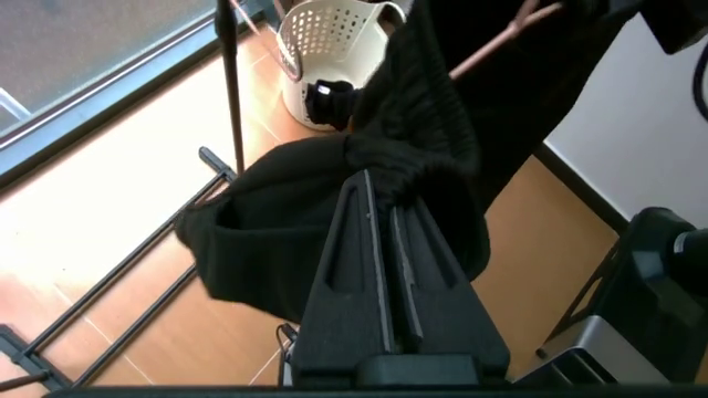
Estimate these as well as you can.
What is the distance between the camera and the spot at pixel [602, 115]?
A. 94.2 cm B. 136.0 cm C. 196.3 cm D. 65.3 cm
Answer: B
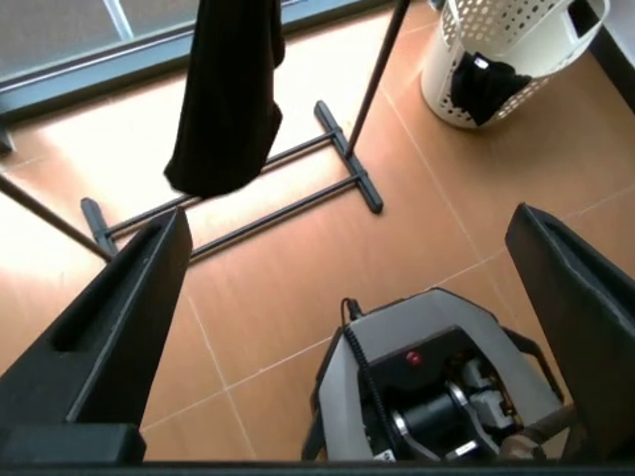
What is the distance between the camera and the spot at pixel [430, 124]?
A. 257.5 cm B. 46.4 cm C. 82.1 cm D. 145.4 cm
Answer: D
